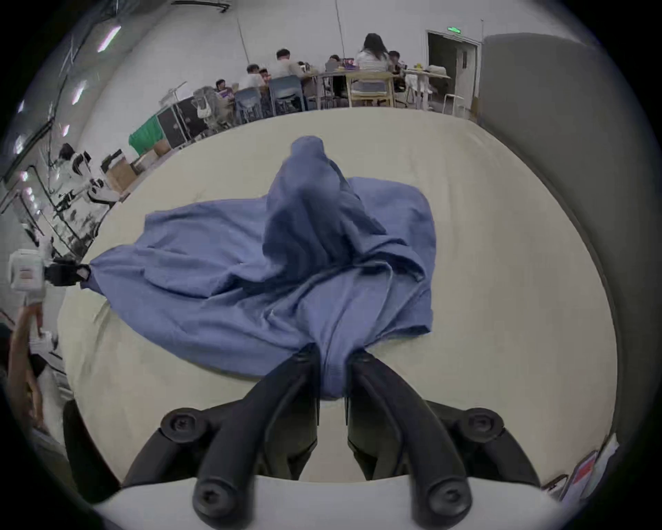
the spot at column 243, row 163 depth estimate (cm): 47
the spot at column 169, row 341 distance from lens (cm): 18
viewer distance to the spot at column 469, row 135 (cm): 48
